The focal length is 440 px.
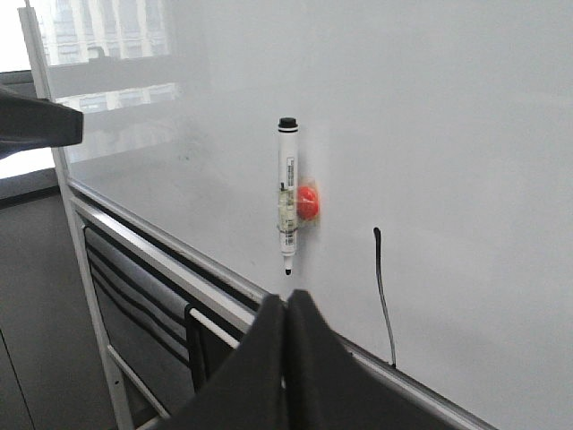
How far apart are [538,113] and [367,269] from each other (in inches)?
6.45

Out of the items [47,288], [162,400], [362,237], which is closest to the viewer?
[362,237]

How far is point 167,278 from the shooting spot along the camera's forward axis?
64.6cm

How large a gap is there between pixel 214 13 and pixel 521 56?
264 mm

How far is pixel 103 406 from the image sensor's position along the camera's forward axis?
1.098 meters

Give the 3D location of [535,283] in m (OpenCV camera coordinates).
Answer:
(0.137, 0.043, 0.246)

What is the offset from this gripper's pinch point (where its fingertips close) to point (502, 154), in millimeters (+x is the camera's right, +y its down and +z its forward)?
(115, -60, 123)

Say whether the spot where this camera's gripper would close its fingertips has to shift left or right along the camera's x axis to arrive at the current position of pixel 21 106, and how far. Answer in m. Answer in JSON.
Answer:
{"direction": "left", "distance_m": 0.162}

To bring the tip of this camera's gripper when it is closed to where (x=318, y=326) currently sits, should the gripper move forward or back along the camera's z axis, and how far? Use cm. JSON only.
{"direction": "back", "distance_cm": 2.5}

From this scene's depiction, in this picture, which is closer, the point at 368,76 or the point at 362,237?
the point at 368,76

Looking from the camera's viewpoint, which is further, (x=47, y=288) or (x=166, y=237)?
(x=47, y=288)

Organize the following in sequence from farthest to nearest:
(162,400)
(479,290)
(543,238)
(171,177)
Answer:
1. (162,400)
2. (171,177)
3. (479,290)
4. (543,238)

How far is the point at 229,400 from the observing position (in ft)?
0.221

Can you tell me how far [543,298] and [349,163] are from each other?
148 mm

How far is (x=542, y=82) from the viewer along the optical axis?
0.710ft

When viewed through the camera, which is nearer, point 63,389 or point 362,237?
point 362,237

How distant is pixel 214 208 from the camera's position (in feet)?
1.581

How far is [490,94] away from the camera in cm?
23.6

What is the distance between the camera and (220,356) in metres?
0.603

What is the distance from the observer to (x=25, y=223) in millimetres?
885

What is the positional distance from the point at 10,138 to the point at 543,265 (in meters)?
0.315

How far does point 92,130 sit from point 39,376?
0.612 m

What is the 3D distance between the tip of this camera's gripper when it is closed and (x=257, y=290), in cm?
35.3

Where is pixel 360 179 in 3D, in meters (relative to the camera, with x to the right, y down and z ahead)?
(0.051, -0.019, 0.318)

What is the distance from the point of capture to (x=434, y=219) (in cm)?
28.2

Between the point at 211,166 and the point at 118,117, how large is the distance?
229 mm

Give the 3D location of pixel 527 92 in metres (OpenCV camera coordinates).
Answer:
(0.119, -0.057, 0.222)
